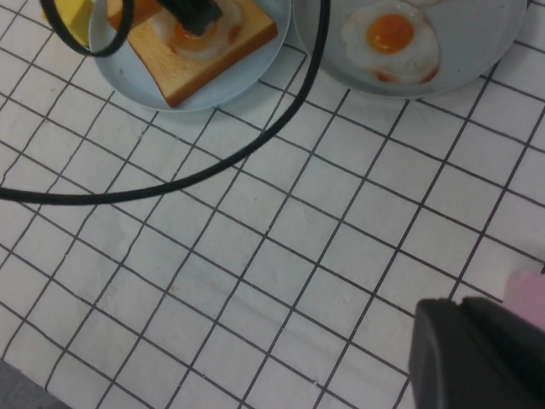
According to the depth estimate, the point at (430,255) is 398 mm from the camera.
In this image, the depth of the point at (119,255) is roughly 431 mm.
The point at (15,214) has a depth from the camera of 456 mm.
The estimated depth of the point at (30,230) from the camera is 449 mm.
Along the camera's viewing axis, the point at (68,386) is 407 mm out.
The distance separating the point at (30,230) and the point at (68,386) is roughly 140 mm.
